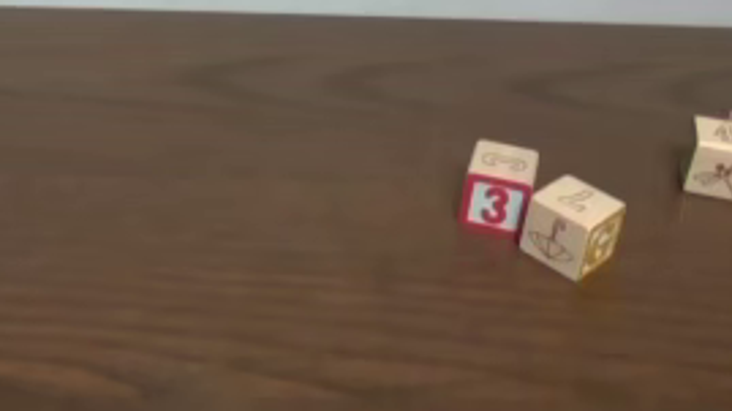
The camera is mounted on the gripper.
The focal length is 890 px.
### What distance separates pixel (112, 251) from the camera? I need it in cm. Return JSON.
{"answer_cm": 37.3}

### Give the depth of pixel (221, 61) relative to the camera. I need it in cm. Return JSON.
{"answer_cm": 52.2}

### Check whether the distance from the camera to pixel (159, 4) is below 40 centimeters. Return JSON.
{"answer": false}

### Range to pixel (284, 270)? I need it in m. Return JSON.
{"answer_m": 0.374}

